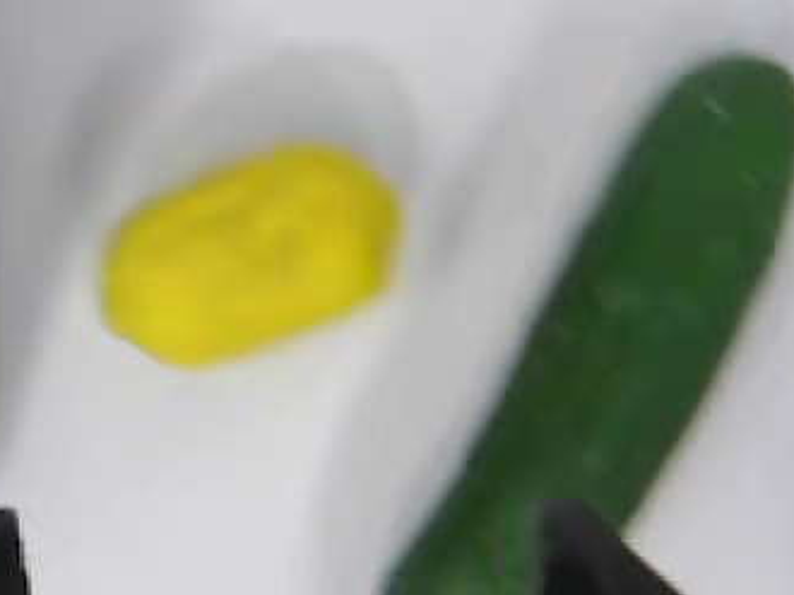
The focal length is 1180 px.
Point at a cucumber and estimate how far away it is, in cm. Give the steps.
Pixel: (629, 340)
Endpoints: (513, 370), (667, 456)
Size in pixels = sqrt((667 - 513)^2 + (456 - 370)^2) = 176 px
Physical size: about 3.7 cm
Depth = focal length * physical size / size in pixels = 1180 * 3.7 / 176 = 24.8 cm
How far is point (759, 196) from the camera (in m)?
0.235
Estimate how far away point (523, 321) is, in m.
0.279
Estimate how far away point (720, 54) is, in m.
0.264
